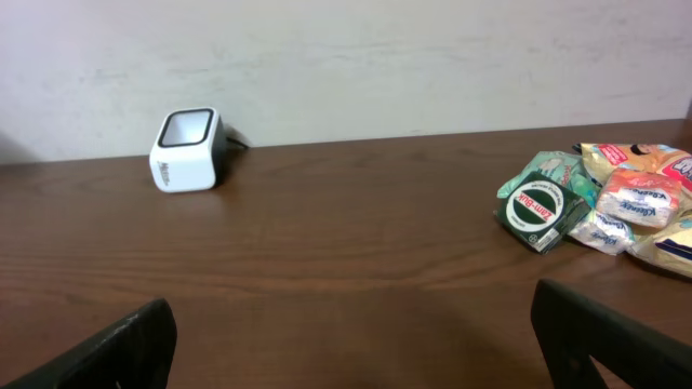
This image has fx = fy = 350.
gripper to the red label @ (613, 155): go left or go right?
Right
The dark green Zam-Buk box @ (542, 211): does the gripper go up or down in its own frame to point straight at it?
Down
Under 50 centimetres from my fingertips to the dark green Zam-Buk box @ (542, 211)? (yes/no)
Yes
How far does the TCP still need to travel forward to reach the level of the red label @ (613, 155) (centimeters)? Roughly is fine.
28 centimetres
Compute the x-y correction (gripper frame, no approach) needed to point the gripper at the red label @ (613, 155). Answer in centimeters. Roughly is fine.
28 centimetres to the right / 4 centimetres down
